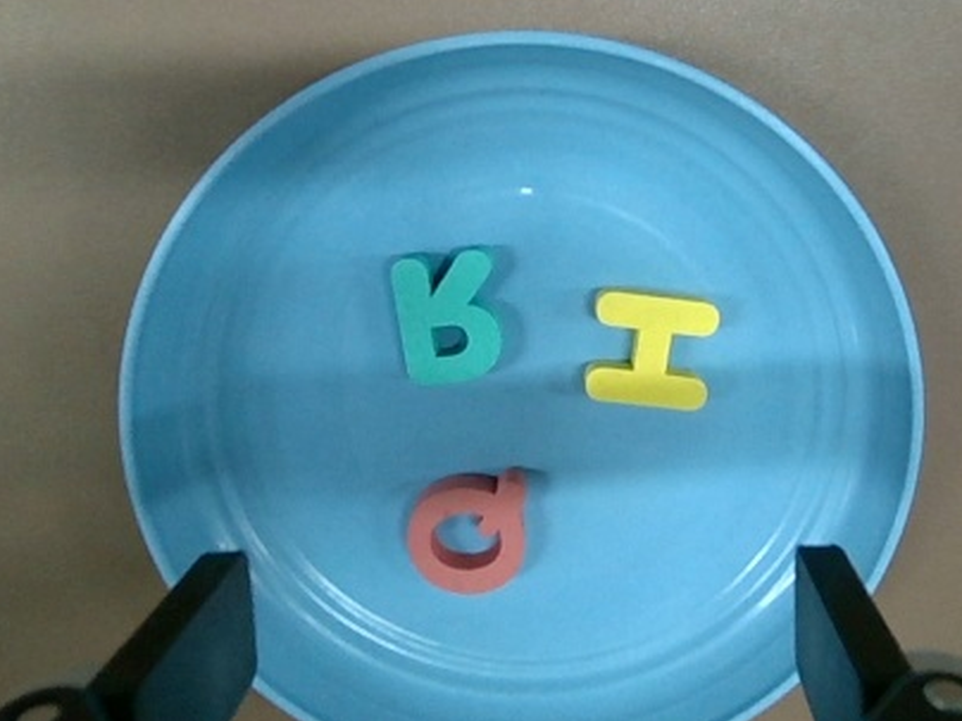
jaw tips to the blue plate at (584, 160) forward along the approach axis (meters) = 0.076
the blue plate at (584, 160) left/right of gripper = right
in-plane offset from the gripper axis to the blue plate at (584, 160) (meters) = right: 0.011, up: 0.068
